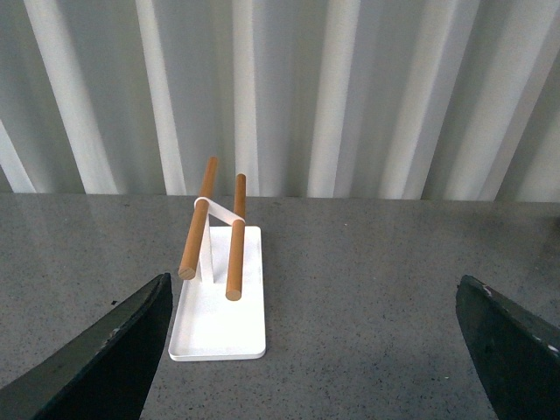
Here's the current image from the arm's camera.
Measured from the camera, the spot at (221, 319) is 43 centimetres away.
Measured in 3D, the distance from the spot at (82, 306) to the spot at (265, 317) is 23 centimetres.
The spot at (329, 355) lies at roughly 40 centimetres from the camera.
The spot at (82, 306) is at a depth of 44 centimetres.
